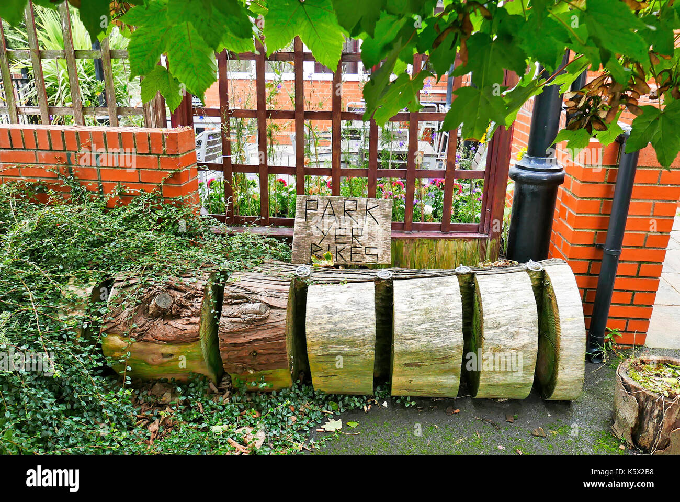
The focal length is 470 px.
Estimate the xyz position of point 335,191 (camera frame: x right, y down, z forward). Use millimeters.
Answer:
(-39, -461, 3658)

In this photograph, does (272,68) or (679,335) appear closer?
(679,335)

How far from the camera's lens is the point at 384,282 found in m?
2.96

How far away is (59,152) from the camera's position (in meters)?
3.39

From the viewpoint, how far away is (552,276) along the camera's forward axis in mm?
2906

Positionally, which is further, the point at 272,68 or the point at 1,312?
the point at 272,68

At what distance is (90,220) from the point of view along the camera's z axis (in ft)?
9.85

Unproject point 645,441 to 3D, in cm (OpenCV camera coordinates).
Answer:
(160, 100, 245)

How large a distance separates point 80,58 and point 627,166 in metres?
3.75

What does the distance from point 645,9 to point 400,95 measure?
0.70m

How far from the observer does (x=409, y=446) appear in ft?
8.27

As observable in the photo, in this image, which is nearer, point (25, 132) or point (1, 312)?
point (1, 312)

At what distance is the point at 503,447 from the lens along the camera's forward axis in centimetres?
251

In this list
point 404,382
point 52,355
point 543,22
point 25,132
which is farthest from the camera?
point 25,132

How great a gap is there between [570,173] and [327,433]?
7.80 ft

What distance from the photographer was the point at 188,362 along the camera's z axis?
2.75 meters

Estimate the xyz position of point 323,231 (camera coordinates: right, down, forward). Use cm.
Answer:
(-13, -15, 346)

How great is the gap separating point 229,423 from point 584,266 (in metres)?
2.56

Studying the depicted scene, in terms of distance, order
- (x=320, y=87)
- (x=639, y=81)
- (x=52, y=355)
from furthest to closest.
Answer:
(x=320, y=87), (x=52, y=355), (x=639, y=81)

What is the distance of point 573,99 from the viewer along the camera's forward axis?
132cm

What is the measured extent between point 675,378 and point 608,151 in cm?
143

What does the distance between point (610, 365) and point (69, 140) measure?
4.11 meters
